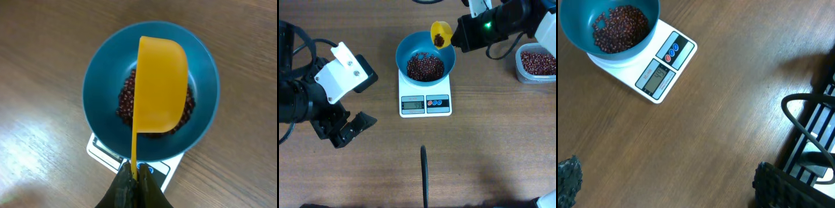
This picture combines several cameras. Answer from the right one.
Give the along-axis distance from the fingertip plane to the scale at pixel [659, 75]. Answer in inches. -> 11.6 inches
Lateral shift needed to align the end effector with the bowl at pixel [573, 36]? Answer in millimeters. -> Left: 169 millimeters
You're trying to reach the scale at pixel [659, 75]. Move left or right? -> Left
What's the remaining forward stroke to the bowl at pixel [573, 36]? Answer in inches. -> 10.5 inches
